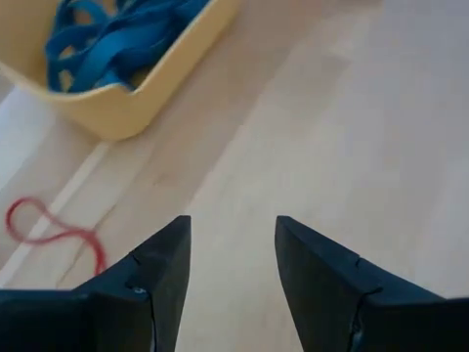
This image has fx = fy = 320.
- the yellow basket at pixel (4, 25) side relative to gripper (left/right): left
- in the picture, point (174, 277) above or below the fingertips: below
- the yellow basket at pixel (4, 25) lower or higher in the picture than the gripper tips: higher
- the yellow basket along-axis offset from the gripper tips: 0.17 metres
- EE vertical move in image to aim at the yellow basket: up
